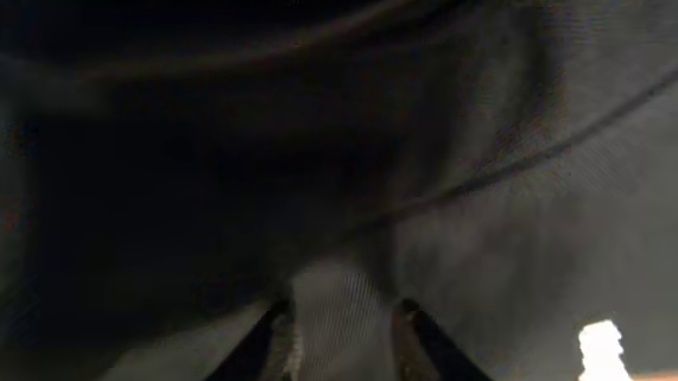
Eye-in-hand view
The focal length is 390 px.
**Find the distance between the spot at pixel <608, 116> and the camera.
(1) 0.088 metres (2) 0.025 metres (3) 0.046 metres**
1

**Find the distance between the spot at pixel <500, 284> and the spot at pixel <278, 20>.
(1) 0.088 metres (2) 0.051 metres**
1

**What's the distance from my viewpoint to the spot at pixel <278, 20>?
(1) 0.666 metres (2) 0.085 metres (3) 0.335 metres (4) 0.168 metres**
2

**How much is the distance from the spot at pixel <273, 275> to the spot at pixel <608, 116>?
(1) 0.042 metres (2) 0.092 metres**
2

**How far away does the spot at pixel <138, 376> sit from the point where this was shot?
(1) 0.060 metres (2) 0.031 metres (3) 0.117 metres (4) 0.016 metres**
3

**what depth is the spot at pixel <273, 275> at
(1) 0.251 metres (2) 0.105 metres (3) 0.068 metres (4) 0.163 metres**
2

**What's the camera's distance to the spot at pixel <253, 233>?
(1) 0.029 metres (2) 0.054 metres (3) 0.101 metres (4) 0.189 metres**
3

